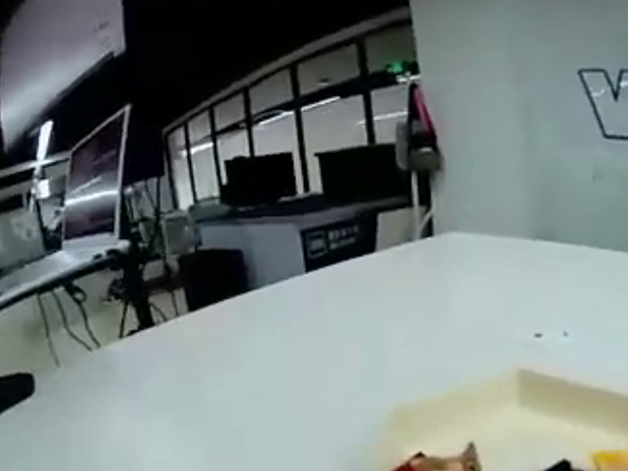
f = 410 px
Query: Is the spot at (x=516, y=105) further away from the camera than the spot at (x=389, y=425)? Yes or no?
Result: Yes.
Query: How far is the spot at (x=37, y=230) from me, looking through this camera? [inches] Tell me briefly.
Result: About 203.4 inches from the camera.
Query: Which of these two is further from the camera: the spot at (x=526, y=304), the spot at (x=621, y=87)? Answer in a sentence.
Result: The spot at (x=621, y=87) is the more distant one.
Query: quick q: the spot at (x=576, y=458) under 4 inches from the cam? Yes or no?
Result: No.
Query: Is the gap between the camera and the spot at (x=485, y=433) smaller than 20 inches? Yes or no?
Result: Yes.
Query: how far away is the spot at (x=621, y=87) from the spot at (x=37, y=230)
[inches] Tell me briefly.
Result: 270.5 inches or so.
